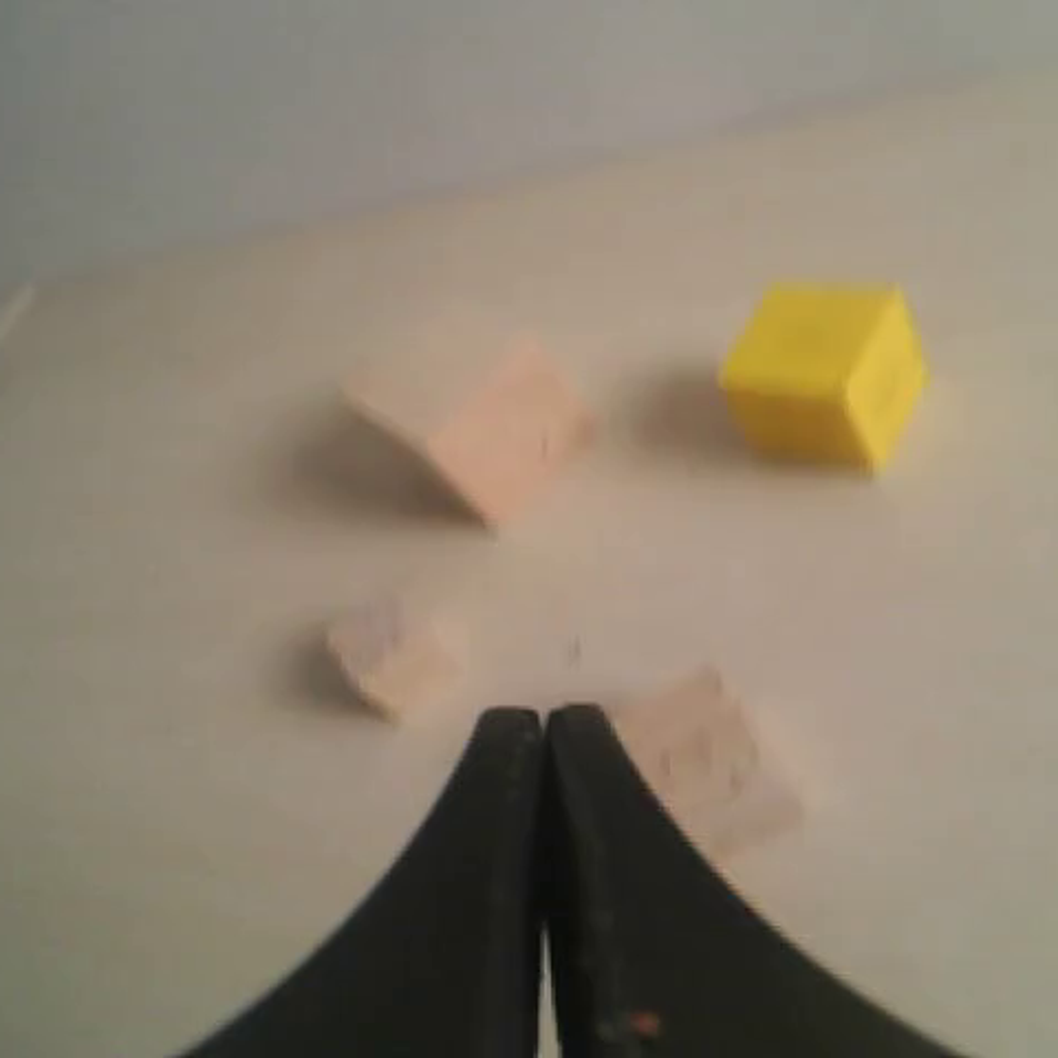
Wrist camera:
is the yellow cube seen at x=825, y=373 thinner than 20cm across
yes

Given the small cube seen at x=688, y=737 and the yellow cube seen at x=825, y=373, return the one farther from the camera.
Probably the yellow cube.

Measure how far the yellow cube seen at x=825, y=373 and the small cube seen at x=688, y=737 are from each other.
approx 171mm

